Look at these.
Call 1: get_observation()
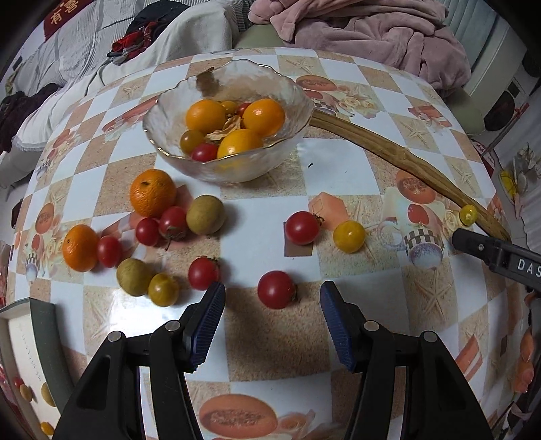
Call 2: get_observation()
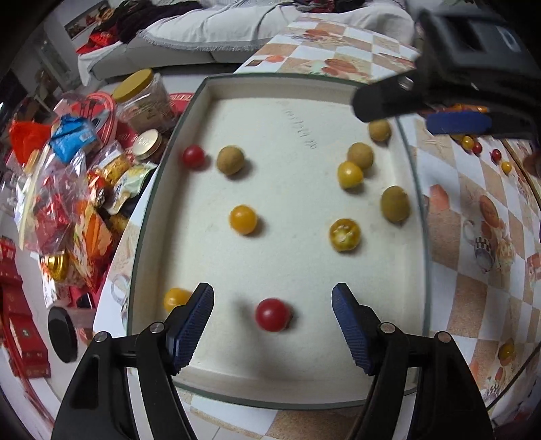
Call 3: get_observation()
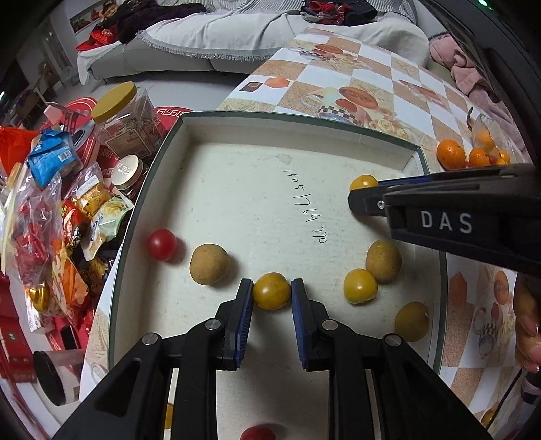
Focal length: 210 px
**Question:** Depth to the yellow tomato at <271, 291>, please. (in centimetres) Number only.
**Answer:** 10.8

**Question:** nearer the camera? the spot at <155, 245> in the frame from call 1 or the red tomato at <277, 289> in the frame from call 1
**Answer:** red tomato at <277, 289> in the frame from call 1

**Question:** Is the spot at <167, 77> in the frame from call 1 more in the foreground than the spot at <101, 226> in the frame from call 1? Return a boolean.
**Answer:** False

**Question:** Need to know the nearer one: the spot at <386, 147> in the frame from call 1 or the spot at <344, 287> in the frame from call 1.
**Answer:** spot at <344, 287> in the frame from call 1

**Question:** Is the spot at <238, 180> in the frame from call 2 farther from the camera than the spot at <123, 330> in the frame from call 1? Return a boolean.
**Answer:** True

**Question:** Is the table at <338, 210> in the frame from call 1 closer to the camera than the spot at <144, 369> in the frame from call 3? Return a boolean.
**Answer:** False

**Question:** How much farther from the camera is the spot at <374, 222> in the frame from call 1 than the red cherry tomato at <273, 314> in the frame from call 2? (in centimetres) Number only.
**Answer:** 2.5

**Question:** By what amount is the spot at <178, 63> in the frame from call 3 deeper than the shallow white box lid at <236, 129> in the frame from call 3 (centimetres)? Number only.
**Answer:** 69.7

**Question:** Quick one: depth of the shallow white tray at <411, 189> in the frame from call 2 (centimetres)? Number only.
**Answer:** 14.5

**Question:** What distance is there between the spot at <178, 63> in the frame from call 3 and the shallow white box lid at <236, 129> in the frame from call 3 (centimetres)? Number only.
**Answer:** 127.4

